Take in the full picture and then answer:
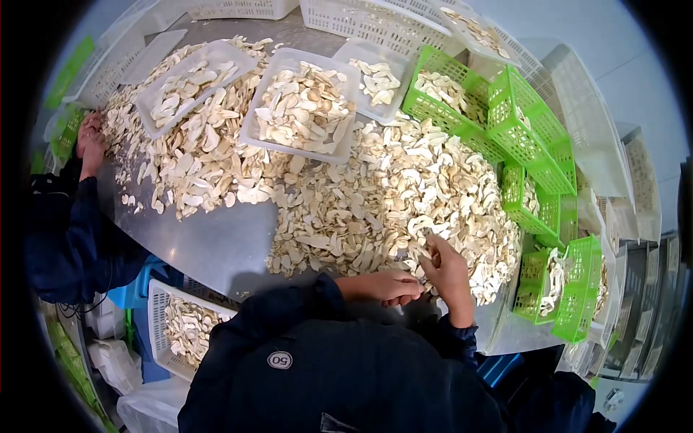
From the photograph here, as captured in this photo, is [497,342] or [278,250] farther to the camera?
[497,342]

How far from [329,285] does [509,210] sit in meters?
0.483

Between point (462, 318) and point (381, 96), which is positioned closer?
point (462, 318)

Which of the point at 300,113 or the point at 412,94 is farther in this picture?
the point at 412,94

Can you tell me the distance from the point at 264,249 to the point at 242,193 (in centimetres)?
11.7

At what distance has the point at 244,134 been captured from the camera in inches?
13.07

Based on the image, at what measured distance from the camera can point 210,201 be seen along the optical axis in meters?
0.366

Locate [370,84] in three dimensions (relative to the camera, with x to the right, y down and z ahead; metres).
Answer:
(0.030, -0.319, 0.478)

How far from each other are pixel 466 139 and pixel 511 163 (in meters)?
0.161

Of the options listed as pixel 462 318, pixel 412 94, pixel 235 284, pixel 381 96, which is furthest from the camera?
pixel 381 96

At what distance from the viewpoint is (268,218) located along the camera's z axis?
40.0 centimetres

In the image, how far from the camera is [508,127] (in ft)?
1.154

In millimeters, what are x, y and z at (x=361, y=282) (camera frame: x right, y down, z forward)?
(4, 108, 333)

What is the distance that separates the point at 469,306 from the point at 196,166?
579 mm

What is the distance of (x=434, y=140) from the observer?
0.467 metres

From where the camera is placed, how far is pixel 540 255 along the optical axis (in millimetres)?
456

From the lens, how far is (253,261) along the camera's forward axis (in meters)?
0.382

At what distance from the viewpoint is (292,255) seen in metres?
0.391

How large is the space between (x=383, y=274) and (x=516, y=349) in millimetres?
624

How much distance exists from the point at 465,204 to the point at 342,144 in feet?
0.967

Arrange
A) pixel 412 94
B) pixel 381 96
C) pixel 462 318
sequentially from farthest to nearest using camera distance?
pixel 381 96 > pixel 412 94 > pixel 462 318

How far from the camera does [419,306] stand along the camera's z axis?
1.511 feet

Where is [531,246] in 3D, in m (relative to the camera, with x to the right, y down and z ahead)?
(0.565, 0.107, 0.551)
